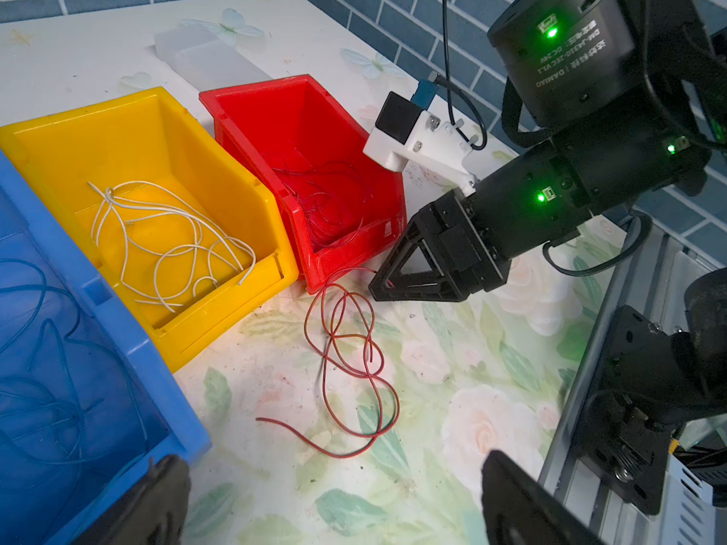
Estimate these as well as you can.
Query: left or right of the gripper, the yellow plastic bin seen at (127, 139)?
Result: Left
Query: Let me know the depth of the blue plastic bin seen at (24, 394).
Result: 20.6 centimeters
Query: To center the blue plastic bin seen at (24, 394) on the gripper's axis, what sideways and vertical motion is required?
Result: Left 19.1 centimeters, then down 7.0 centimeters
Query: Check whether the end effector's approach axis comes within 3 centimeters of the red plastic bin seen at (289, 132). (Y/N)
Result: N
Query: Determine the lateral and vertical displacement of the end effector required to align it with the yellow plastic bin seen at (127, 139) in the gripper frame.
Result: Left 16.5 centimeters, then up 5.4 centimeters
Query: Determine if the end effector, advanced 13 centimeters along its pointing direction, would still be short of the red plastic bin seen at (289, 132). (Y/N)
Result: Y
